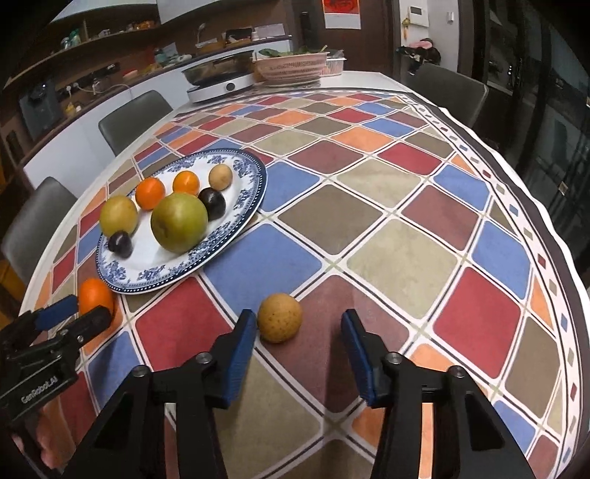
(1) Check whether the width of the small brown speckled round fruit located at 279,311 is under 0.06 m. True or false?
Solution: True
(2) Please tell me whether the orange located at 185,182 or the small brown speckled round fruit located at 279,311 is farther from the camera. Reply in plain English.
Solution: The orange sits farther back.
(3) What is the Euclidean distance between the orange located at 185,182 and the small brown speckled round fruit located at 279,311? Reply in plain English.
Solution: Close to 0.177 m.
